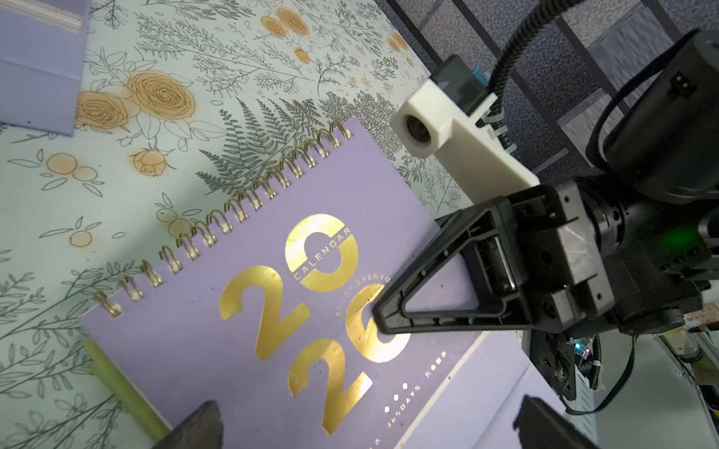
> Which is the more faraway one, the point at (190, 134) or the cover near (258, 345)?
point at (190, 134)
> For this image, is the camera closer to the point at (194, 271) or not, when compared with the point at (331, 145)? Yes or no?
Yes
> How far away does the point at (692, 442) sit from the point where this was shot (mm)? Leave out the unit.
499
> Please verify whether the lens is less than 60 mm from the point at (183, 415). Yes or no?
No
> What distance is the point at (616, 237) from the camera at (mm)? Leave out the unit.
177
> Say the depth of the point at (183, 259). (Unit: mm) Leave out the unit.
133
